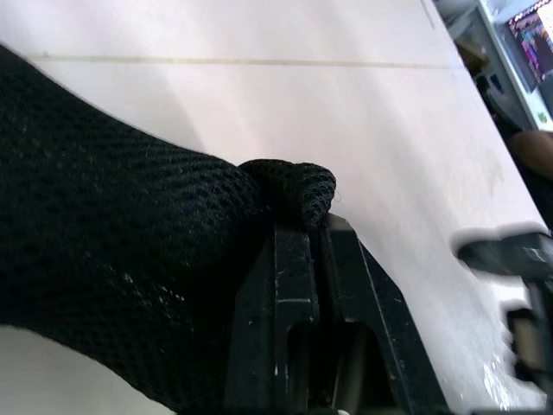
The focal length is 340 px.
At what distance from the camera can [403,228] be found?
26.4 centimetres

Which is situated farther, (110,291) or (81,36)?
(81,36)

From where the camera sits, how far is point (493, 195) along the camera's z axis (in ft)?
1.467

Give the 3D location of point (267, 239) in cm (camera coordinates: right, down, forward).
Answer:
(-0.2, 0.7, 7.3)

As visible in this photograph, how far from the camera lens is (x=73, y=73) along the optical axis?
13.9cm

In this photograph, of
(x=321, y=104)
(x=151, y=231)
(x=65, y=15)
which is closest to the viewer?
(x=151, y=231)

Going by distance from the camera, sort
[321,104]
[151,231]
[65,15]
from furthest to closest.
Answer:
[321,104] > [65,15] > [151,231]

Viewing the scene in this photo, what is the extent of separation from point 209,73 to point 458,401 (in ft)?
0.885

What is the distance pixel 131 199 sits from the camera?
75 mm

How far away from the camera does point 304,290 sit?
6.1 centimetres

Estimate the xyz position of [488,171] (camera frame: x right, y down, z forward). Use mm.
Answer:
(295, -51, 472)

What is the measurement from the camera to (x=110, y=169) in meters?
0.077

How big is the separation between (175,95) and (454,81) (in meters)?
0.498

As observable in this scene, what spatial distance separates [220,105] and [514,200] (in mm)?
498

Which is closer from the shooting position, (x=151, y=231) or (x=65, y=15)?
(x=151, y=231)

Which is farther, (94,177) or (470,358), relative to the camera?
(470,358)

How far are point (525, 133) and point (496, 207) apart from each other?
67.3 centimetres

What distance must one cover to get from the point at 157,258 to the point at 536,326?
0.610 feet

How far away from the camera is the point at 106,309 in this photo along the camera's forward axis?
7.5 centimetres

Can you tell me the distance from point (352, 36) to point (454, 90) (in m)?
0.258

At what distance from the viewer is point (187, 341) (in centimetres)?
7.8

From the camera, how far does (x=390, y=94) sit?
34.7 centimetres

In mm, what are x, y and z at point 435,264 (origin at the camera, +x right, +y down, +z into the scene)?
(130, 47, 279)
